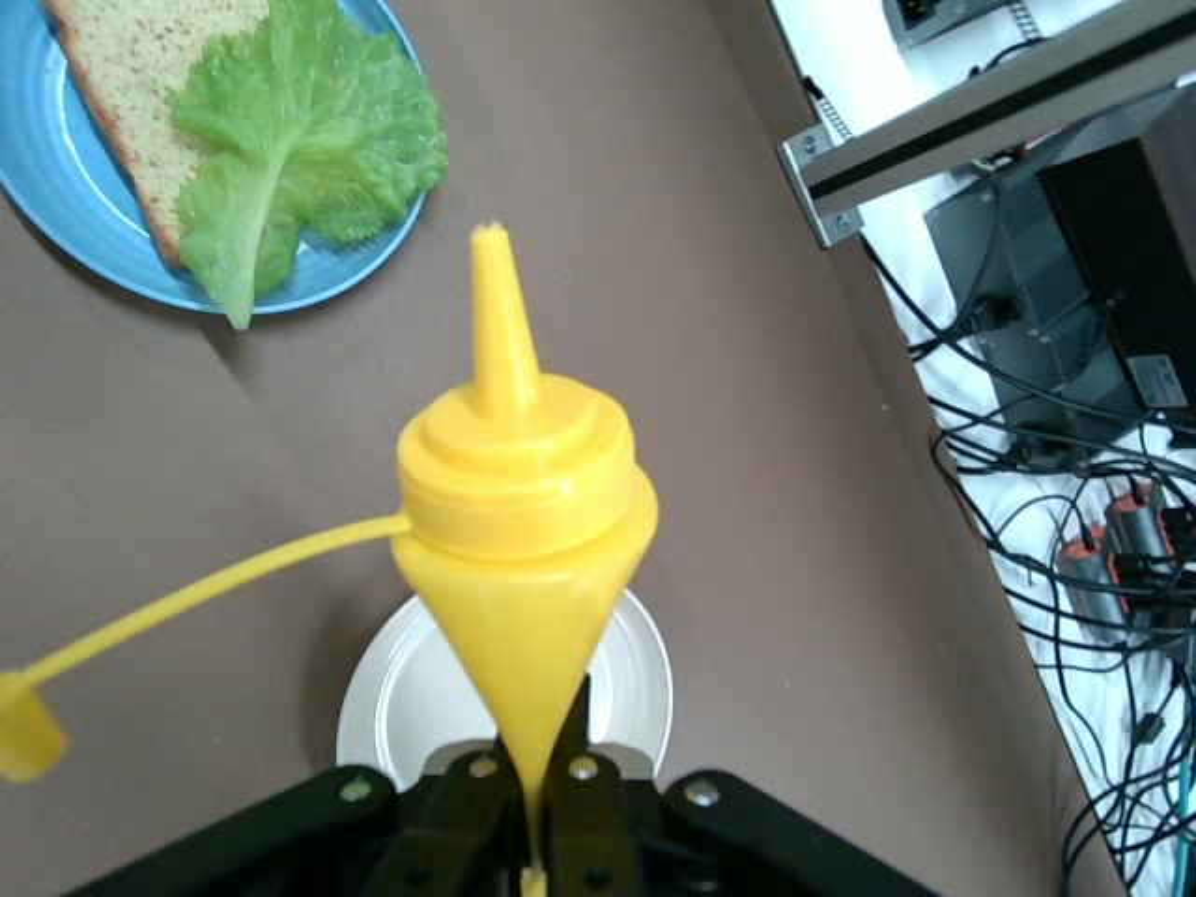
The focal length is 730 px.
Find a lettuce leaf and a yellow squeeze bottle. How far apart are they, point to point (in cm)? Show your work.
Lettuce leaf: pixel (313, 111), depth ≈ 33.9 cm
Yellow squeeze bottle: pixel (529, 499), depth ≈ 10.4 cm
Gap in the image plane ≈ 21.1 cm
Depth gap = 33.9 - 10.4 = 23.5 cm
Total distance = √(gap in the image plane² + depth gap²) = √(21.1² + 23.5²) = 31.6 cm
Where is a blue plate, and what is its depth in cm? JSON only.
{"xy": [60, 172], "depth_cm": 32.7}
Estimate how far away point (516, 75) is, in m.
0.429
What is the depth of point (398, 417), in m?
0.406
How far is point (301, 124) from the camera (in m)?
0.337
